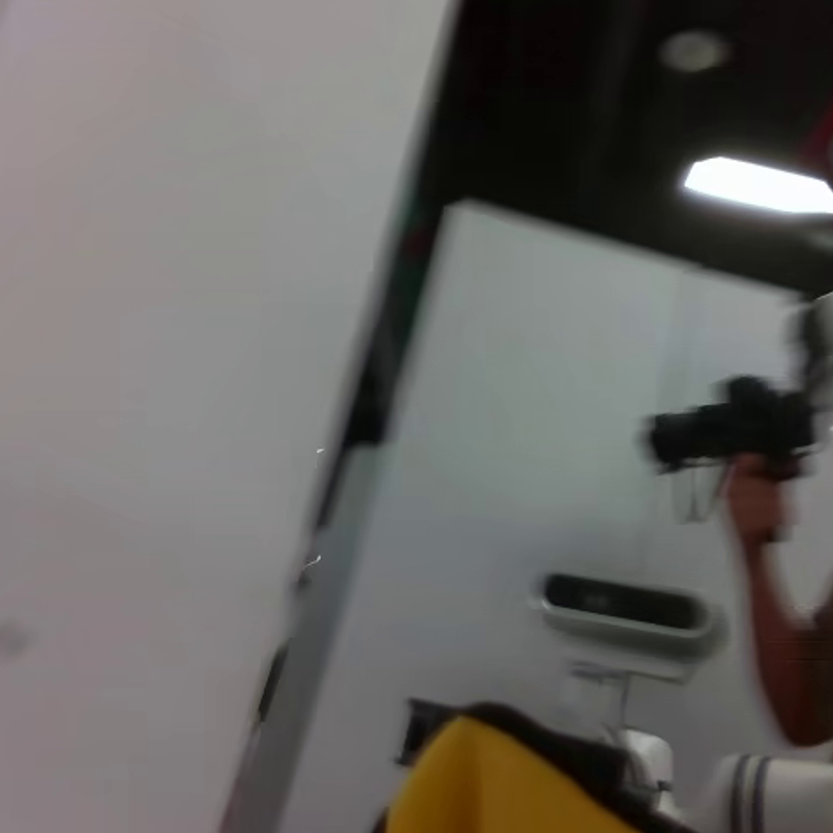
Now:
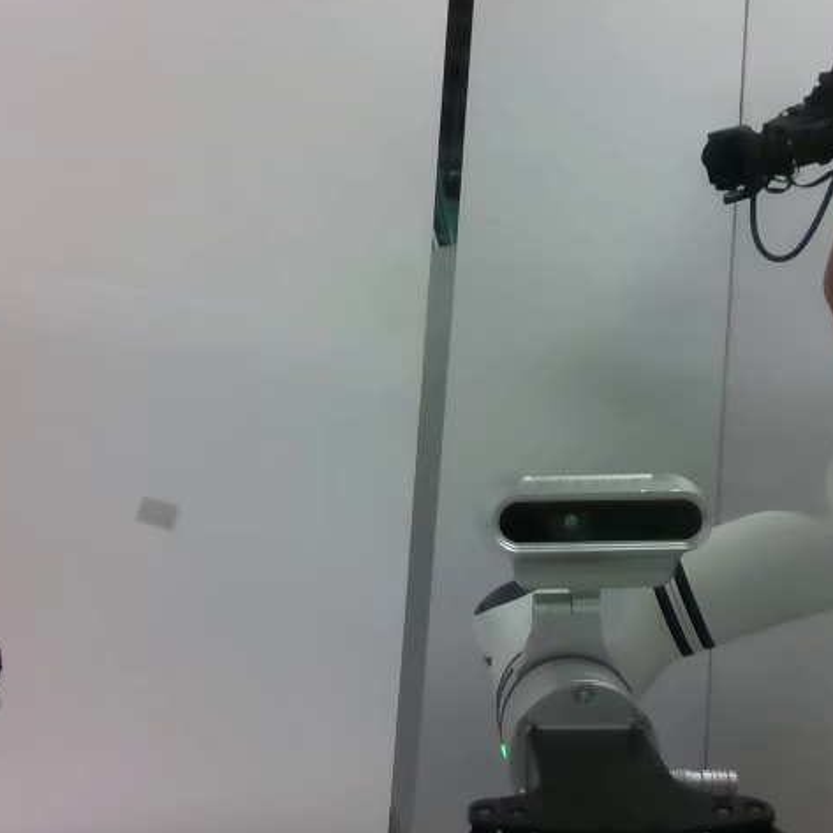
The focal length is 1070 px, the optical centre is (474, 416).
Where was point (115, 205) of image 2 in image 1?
[65, 331]
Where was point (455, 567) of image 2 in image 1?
[322, 748]
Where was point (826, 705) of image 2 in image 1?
out of view
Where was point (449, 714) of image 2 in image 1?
out of view
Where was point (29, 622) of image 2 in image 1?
out of view
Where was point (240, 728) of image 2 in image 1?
out of view
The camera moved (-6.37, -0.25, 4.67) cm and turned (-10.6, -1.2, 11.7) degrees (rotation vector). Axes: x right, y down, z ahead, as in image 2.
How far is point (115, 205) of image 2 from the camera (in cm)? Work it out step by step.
Same point in image 1: (65, 331)
Lens distortion: small
Without the rotation = (65, 331) rotated by (10.6, 1.2, -11.7) degrees = (51, 215)
Disparity in x = 51 − 115 = -64 px
Pixels from centre = 51 − 474 = -423 px
Depth = (focal length × move right − pixels from centre × move ahead) ÷ disparity = (1070 × (-6.37) − (-423) × 4.67) ÷ (-64) = (-6815.9 − (-1975.41)) ÷ (-64) = -4840.49 ÷ (-64) = 75.6 cm
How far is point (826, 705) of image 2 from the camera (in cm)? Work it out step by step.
Same point in image 1: out of view, so can't triangulate
Estimated depth ≈ 123.0 cm
